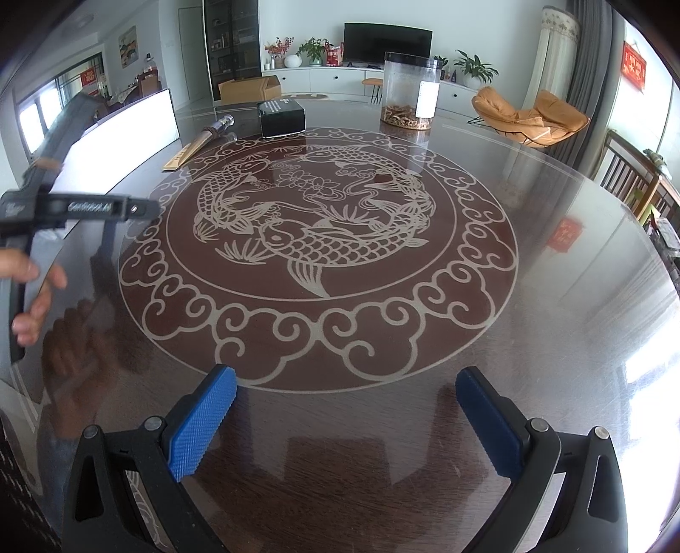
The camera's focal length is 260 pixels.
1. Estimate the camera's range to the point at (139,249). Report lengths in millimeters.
roughly 167 millimeters
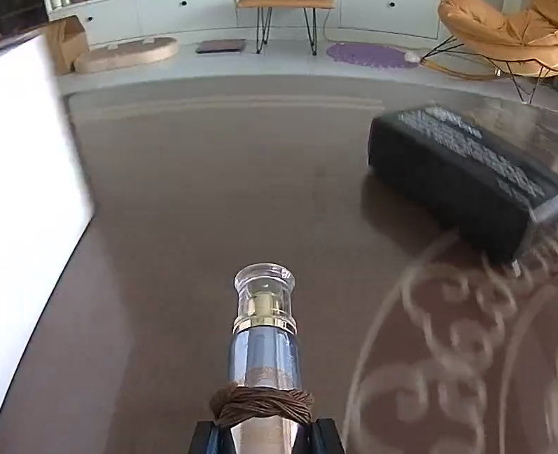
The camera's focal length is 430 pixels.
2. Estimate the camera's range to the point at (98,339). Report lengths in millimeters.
roughly 150 millimeters
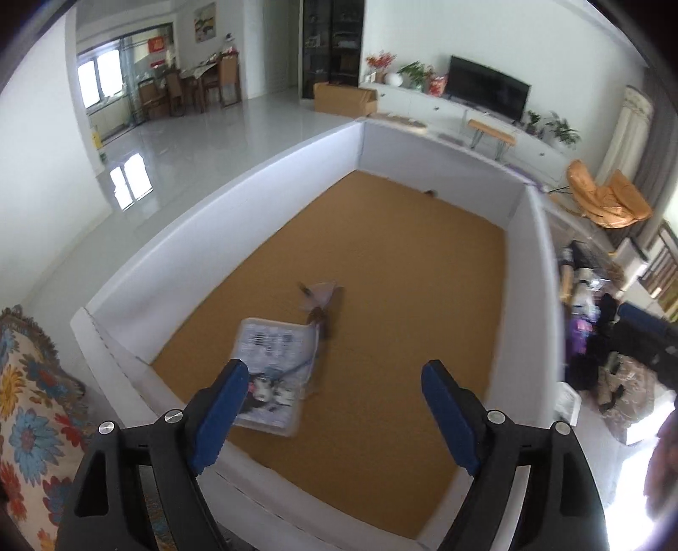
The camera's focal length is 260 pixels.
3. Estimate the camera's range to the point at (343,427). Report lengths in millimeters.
roughly 187 millimeters
